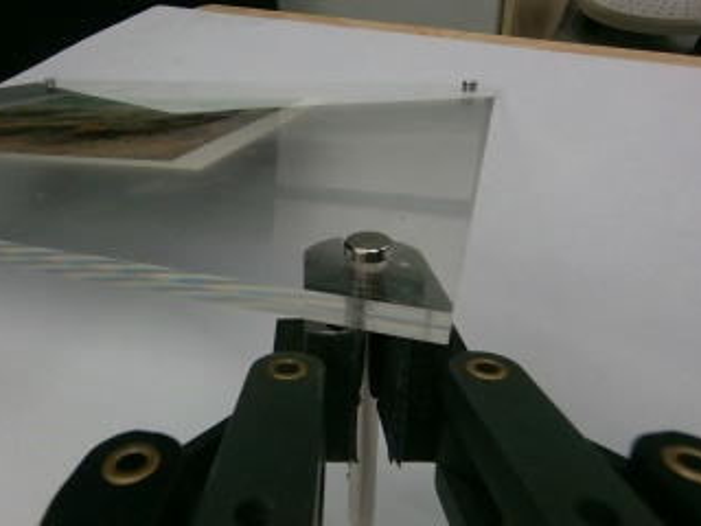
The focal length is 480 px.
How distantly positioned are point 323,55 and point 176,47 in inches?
5.34

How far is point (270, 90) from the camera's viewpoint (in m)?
0.306

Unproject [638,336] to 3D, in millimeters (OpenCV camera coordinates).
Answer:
(92, 24, 159)

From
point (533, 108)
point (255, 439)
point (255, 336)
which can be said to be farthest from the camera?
point (533, 108)

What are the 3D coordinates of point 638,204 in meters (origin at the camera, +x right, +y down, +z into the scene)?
(0.116, -0.023, 0.200)

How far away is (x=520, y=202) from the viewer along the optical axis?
0.682 ft

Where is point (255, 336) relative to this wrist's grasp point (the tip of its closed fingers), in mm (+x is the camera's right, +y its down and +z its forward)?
(-36, 18, 60)

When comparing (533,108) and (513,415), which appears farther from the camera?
(533,108)

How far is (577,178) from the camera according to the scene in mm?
215

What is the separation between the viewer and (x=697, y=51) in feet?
4.577

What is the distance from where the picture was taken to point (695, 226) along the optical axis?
0.189m

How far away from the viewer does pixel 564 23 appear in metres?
1.608

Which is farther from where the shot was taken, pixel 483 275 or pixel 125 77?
pixel 125 77

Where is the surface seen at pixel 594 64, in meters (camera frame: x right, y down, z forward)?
(0.140, -0.114, 0.283)

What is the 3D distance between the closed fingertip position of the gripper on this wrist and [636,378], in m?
0.097

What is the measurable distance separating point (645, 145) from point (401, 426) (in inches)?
8.20

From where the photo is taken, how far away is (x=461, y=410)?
0.225ft

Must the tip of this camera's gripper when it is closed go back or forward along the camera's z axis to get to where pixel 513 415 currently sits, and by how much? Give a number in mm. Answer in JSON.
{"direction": "back", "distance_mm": 49}

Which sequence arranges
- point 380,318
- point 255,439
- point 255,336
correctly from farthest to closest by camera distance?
point 255,336 > point 380,318 > point 255,439

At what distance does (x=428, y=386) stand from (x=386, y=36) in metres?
0.324

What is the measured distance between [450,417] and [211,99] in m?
0.285

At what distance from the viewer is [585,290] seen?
17.4 cm

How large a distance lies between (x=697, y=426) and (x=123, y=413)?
6.85 inches

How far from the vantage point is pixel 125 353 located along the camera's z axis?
17.2 cm

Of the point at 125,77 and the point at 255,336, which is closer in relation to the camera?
the point at 255,336

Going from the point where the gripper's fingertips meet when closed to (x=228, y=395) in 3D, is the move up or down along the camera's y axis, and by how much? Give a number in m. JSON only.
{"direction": "down", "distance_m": 0.036}

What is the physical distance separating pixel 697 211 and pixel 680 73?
116mm
